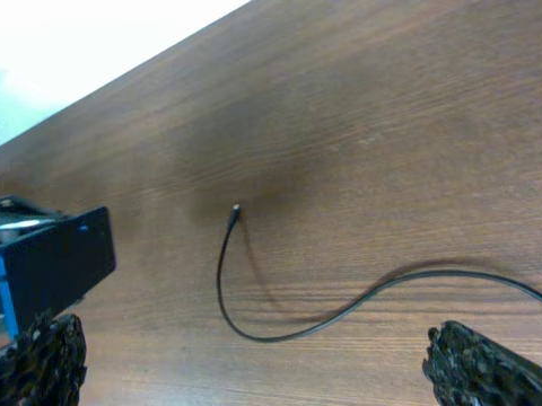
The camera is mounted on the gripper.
- Could you estimate how far the spot at pixel (343, 143) is from the camera (cm)?
= 37.6
- Which is the far one, the spot at pixel (524, 171) or the spot at pixel (300, 190)?
= spot at pixel (300, 190)
- Depth estimate for the spot at pixel (446, 360), please. [cm]
= 9.1
- What depth does the camera see the spot at pixel (279, 318) at (cm)?
= 36.9
- So how far is the spot at pixel (343, 143) from the spot at pixel (446, 360) (cm)?
= 30.4
- Distance of the spot at pixel (404, 139) from camera < 20cm? Answer yes or no.
= no
- Need depth of the spot at pixel (494, 18) from the camera. [cm]
= 32.7
- Estimate the true distance between the spot at pixel (494, 18) and the spot at pixel (524, 171). [cm]
= 14.6
